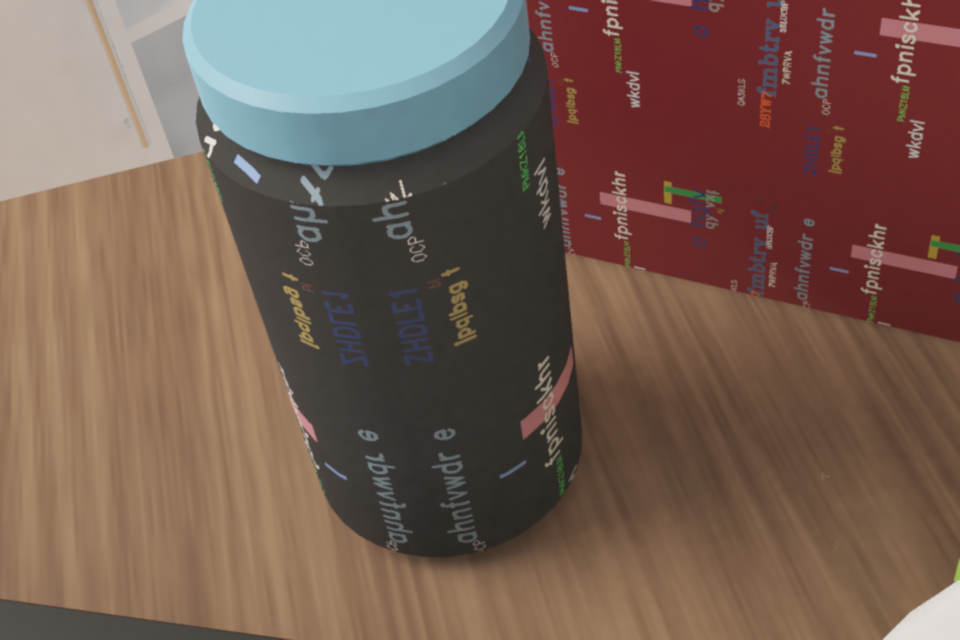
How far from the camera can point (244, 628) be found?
30.5 cm

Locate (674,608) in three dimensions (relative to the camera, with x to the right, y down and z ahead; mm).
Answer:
(44, 65, 296)

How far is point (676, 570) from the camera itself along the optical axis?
0.302 m

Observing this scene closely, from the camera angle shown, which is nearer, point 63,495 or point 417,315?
point 417,315

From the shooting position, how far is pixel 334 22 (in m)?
0.227

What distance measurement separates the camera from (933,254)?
1.049ft

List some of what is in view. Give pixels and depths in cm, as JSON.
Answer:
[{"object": "jar", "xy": [401, 252], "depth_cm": 23.3}]

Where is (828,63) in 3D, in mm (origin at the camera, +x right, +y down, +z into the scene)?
(78, -57, 293)

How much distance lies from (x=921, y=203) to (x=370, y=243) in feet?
0.485

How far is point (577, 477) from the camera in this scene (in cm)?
32.3

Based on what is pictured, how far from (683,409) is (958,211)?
0.268 ft

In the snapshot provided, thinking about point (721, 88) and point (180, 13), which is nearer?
point (721, 88)

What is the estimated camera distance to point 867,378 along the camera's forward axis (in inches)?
13.14

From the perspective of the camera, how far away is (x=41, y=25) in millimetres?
1111

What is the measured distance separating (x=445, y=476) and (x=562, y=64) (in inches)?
4.33

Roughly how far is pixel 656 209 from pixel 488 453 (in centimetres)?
10.0

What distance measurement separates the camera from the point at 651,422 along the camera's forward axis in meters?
0.332

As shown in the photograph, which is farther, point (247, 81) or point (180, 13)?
point (180, 13)
